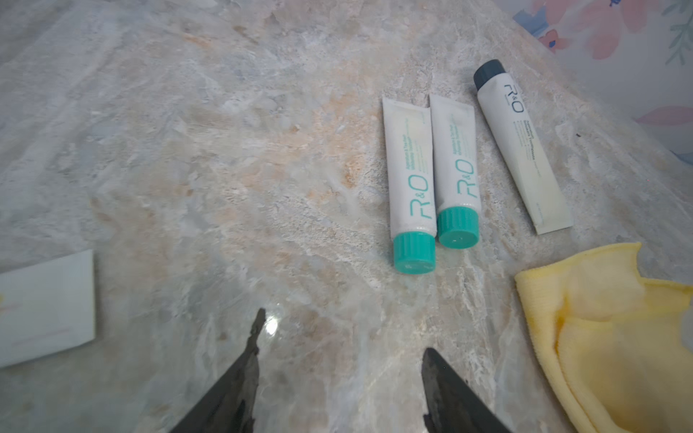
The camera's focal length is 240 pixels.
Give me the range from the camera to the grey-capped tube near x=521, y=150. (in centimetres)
Around 23.2 centimetres.
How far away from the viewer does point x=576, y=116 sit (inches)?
The depth is 11.7 inches.
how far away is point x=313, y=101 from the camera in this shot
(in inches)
Close to 8.7 inches.
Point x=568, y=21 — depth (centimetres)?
Somewhere near 37.2 centimetres.
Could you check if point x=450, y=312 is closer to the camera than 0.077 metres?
No.
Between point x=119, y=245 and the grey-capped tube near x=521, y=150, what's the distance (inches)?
Just about 12.8 inches.
